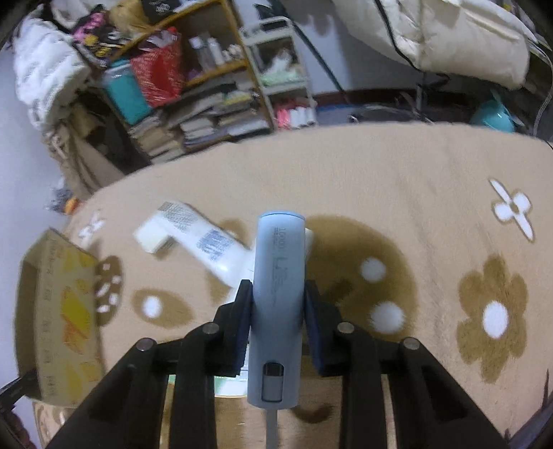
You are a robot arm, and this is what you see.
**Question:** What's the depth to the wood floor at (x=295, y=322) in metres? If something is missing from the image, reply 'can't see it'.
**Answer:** can't see it

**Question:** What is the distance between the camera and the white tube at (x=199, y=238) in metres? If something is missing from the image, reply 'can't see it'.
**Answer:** 0.218 m

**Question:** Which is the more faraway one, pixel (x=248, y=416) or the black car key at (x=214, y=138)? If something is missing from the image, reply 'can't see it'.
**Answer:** can't see it

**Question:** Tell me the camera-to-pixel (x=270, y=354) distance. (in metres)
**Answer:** 0.094 m

